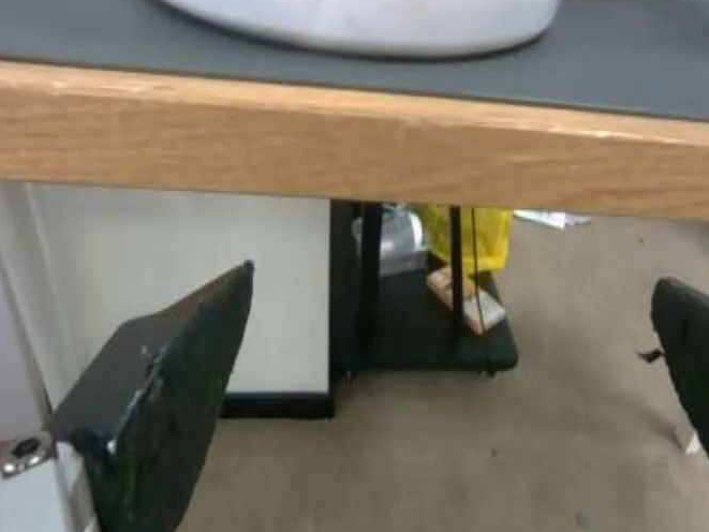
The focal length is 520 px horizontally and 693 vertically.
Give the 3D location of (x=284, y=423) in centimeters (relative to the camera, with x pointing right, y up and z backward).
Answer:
(-14.5, -25.1, -112.4)

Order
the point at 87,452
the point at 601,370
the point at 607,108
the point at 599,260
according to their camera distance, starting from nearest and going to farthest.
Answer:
the point at 87,452 < the point at 607,108 < the point at 601,370 < the point at 599,260

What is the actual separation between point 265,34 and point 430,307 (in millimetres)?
1146

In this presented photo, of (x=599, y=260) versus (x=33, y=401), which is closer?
(x=33, y=401)

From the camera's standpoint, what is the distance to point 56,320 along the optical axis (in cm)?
98.0

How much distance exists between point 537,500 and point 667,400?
1.538 feet

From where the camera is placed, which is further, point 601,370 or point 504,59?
point 601,370

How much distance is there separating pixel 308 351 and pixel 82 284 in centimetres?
42.2

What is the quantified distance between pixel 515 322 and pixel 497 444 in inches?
14.08

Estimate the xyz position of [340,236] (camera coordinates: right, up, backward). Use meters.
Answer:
(-0.025, 0.045, -1.088)

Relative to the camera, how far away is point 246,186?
6.61 inches

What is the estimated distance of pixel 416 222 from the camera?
4.555ft

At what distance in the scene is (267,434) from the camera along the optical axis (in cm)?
110.6

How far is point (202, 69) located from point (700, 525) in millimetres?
1174

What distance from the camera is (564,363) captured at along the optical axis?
4.202ft

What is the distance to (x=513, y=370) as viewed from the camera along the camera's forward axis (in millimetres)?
1255

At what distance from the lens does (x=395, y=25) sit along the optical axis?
0.188m

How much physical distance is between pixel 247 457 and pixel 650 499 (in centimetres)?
82.8

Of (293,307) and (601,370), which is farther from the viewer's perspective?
(601,370)

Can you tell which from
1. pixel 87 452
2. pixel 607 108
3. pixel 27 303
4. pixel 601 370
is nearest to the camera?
pixel 87 452

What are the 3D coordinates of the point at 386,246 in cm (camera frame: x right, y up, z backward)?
(8.7, 3.8, -136.3)

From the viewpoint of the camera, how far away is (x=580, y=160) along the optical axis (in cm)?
16.7

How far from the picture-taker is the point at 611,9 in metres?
0.293
